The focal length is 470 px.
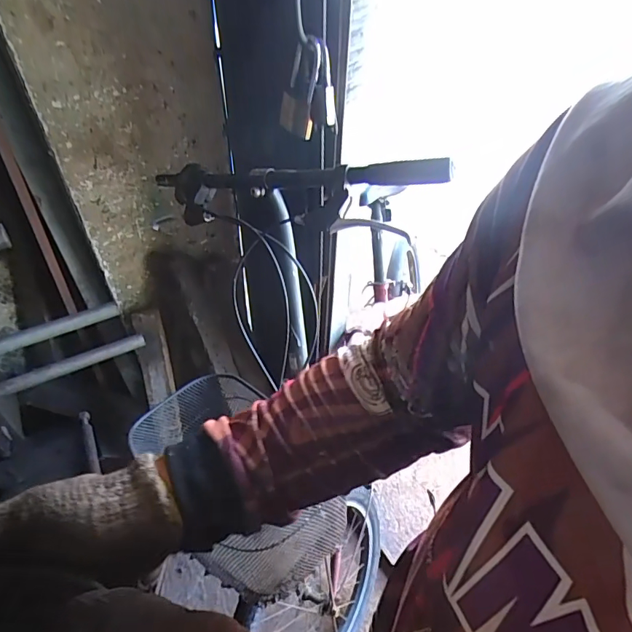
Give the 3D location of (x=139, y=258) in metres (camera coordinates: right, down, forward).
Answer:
(-0.376, -0.123, 0.993)

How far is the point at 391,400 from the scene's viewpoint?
35.2 cm

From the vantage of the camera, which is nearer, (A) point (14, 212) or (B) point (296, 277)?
(B) point (296, 277)

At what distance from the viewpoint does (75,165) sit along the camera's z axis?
791mm

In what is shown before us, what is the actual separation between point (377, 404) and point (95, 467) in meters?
0.867

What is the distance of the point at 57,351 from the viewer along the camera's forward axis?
1047mm

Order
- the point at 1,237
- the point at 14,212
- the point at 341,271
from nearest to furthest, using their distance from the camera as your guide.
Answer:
the point at 1,237 < the point at 14,212 < the point at 341,271

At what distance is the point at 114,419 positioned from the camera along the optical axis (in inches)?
48.73

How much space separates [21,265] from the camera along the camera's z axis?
1.006m

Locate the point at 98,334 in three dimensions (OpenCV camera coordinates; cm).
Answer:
(-48.3, 4.1, 103.7)

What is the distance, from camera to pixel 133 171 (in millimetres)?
863

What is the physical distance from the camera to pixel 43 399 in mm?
1138

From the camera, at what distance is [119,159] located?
82.7 cm

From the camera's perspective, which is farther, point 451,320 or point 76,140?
point 76,140

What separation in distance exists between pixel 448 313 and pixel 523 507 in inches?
4.53

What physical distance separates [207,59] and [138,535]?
0.800m

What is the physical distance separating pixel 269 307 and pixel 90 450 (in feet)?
1.673

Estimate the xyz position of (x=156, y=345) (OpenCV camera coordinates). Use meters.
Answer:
(-0.361, 0.067, 1.053)

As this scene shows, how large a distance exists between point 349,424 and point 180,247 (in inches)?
32.81

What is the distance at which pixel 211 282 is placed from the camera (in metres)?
1.035

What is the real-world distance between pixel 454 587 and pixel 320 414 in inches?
5.65

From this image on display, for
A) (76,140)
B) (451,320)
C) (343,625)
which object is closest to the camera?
(451,320)

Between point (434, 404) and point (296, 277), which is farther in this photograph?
point (296, 277)
